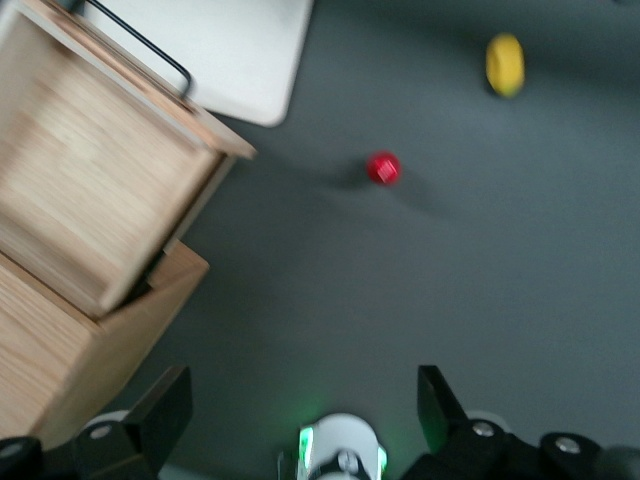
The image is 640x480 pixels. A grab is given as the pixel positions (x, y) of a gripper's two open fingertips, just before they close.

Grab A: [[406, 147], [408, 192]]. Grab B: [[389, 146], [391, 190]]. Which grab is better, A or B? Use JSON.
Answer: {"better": "B", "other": "misses"}

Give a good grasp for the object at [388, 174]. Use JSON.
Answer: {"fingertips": [[375, 188], [389, 148]]}

